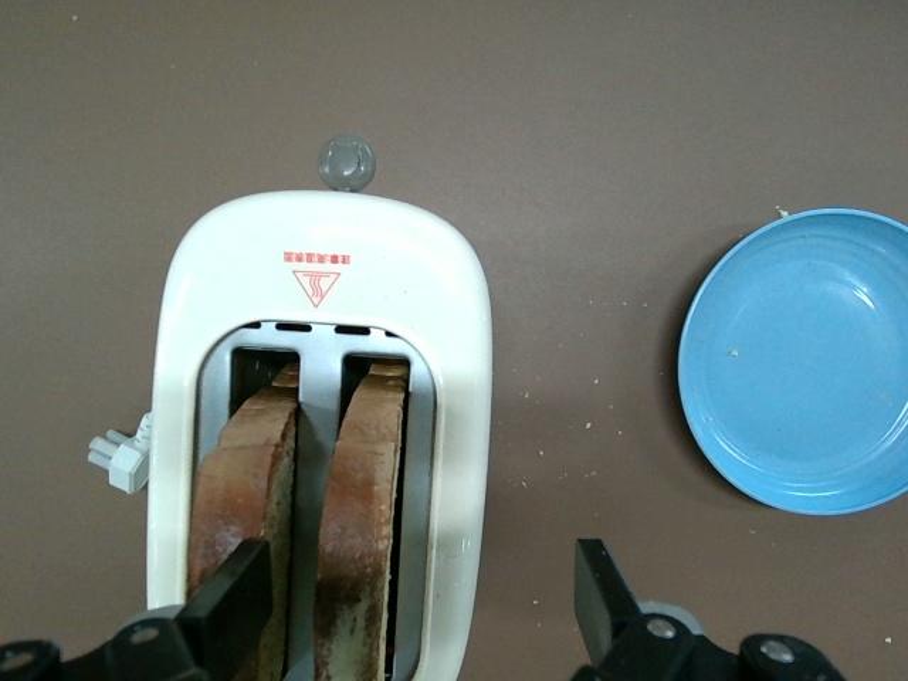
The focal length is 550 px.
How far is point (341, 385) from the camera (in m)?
0.208
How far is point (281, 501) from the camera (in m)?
0.181
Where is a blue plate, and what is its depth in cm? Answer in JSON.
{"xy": [792, 362], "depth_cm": 37.0}
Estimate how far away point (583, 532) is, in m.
0.378
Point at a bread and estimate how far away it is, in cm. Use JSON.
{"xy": [358, 517], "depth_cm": 14.5}
